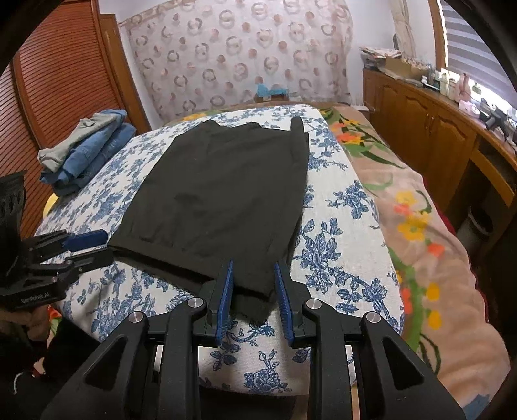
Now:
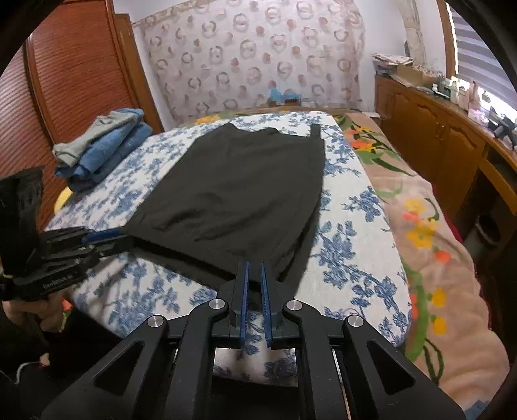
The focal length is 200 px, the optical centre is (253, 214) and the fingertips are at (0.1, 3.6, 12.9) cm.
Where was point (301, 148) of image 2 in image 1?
[283, 142]
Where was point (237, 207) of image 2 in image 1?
[219, 207]
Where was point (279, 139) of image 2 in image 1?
[260, 134]
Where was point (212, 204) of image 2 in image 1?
[192, 205]
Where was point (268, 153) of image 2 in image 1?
[249, 149]
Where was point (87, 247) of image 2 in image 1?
[66, 261]
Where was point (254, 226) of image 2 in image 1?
[236, 228]
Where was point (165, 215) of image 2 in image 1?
[146, 218]
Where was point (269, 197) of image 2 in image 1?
[250, 196]
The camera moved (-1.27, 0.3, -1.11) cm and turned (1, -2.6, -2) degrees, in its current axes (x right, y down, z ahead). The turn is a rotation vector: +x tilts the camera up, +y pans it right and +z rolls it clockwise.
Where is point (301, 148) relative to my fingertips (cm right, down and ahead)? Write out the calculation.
Match in image 1: (283, 142)
Lens distortion: small
Without the rotation = (283, 142) rotated by (-1, 2.6, 2) degrees = (295, 147)
Shift in x = 295 - 301 = -6 px, too small to triangulate
Depth ~ 26.9 cm
Right of the camera ~ 6.9 cm
Down from the camera ~ -9.5 cm
From the fingertips = (right, down, depth) - fingertips = (6.9, -9.5, 26.9) - (0.1, 3.6, 12.9) = (6.8, -13.1, 14.0) cm
Would the fingertips close on that exact spot? no
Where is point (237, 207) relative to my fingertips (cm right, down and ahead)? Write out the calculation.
Match in image 1: (219, 207)
Lens distortion: too large to triangulate
Depth ~ 19.5 cm
Right of the camera = (x - centre x) * depth / focal length = (237 - 253) * 19.5 / 200 = -1.6 cm
Down from the camera = (y - centre y) * depth / focal length = (207 - 214) * 19.5 / 200 = -0.7 cm
From the fingertips = (right, down, depth) - fingertips = (-1.6, -0.7, 19.5) - (0.1, 3.6, 12.9) = (-1.7, -4.3, 6.6) cm
Would the fingertips close on that exact spot? no
